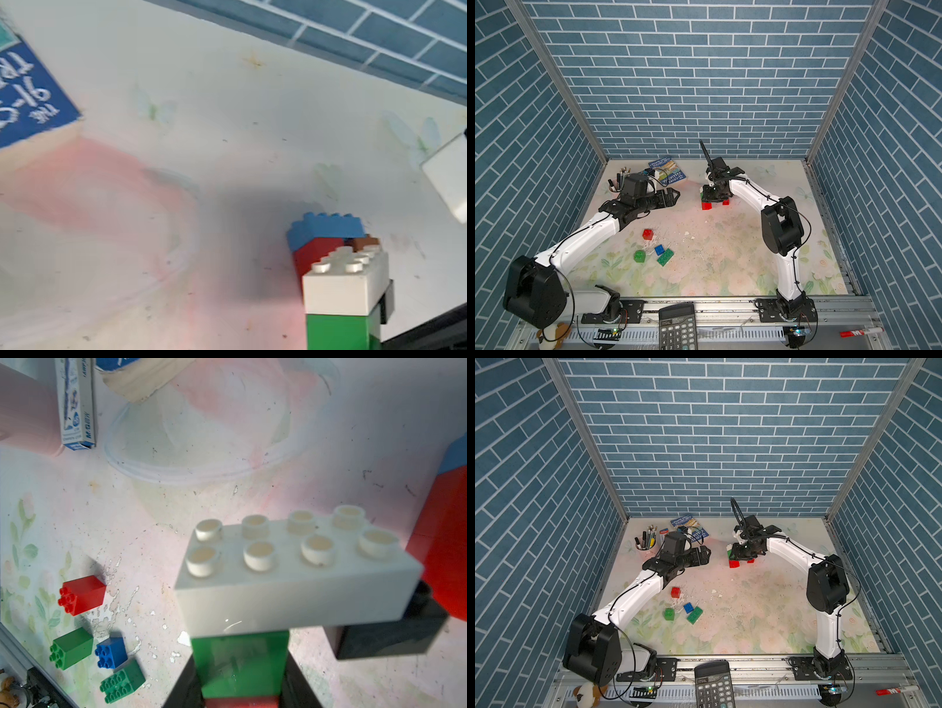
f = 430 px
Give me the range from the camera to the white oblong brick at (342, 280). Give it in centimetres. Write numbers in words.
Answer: twenty-one centimetres
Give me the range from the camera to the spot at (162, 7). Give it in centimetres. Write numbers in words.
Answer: forty-nine centimetres
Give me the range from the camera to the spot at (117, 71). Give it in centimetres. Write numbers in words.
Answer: thirty-eight centimetres
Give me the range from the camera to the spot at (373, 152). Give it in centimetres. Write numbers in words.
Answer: fifty-three centimetres
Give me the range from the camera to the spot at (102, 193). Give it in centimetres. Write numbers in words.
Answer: thirty-two centimetres
